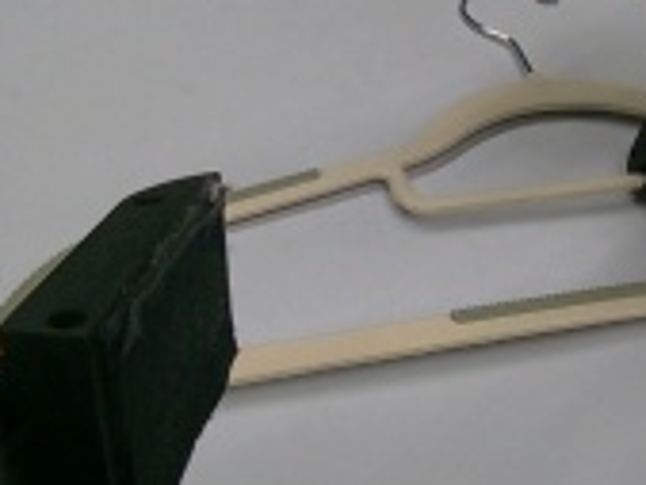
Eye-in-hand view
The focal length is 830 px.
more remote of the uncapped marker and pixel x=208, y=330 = uncapped marker not visible
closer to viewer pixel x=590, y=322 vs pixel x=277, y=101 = pixel x=590, y=322
